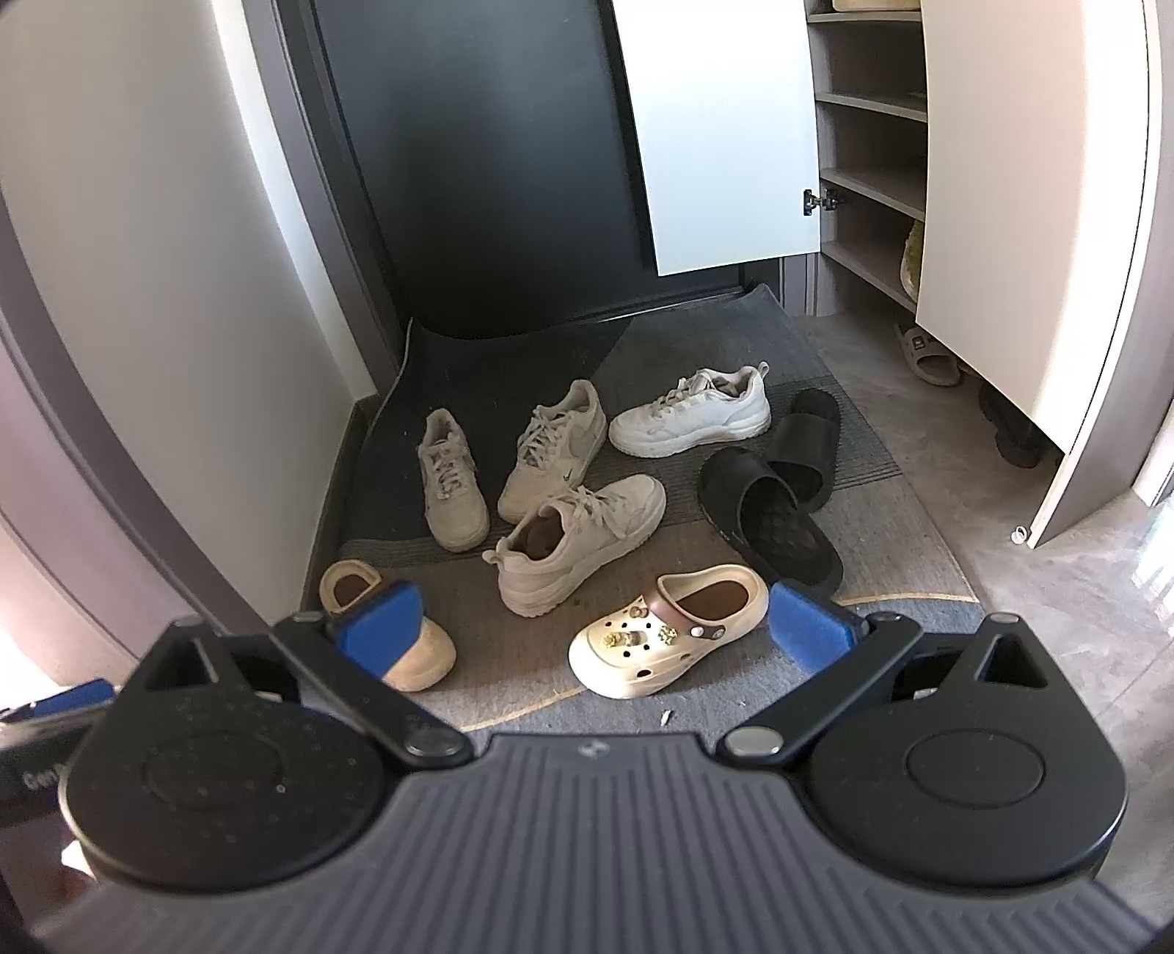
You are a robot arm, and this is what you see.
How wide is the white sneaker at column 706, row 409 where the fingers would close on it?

It's about 12 cm across.

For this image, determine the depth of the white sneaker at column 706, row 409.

It's about 89 cm away.

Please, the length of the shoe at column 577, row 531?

28 cm end to end.

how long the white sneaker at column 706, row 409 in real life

I'd say 27 cm.

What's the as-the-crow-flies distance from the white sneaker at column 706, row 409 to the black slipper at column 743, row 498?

Best guess: 22 cm.

